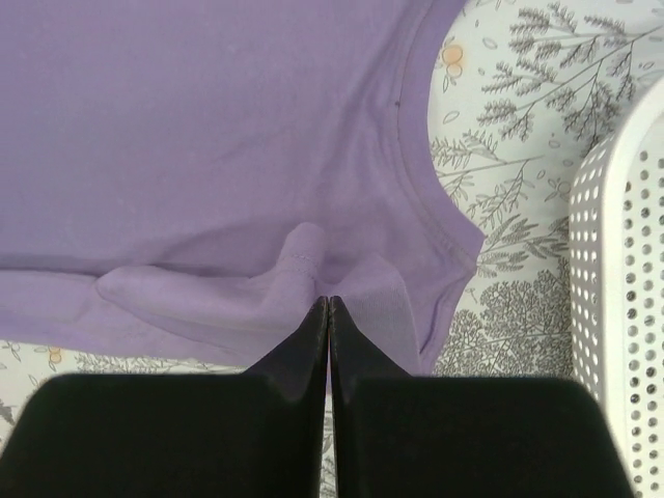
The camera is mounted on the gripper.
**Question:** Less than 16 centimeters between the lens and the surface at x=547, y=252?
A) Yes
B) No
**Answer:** B

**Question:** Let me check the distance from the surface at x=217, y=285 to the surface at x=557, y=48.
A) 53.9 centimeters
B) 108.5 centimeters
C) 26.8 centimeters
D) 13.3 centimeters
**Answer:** C

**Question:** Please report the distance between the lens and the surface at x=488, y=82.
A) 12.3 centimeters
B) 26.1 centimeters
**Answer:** B

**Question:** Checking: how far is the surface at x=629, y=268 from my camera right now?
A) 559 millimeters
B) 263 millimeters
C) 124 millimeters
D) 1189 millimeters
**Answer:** B

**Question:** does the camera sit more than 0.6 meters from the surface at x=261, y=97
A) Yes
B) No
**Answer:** B

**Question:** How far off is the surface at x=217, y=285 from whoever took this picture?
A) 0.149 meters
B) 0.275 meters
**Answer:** B

